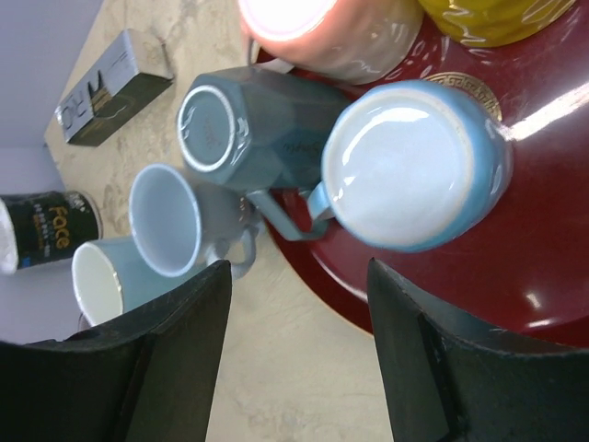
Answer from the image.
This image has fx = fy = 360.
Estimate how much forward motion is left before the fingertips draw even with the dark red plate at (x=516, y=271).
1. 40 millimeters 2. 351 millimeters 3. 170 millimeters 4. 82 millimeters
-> 1. 40 millimeters
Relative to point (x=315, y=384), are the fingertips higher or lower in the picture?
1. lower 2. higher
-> 2. higher
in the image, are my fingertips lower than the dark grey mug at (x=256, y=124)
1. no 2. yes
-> 2. yes
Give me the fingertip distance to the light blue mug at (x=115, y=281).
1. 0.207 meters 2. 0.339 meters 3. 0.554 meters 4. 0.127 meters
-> 1. 0.207 meters
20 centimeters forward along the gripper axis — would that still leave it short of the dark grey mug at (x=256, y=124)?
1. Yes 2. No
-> 2. No
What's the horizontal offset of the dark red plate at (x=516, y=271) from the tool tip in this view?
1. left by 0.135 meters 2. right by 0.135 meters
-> 2. right by 0.135 meters
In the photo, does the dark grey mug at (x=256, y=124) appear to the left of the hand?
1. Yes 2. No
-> 1. Yes
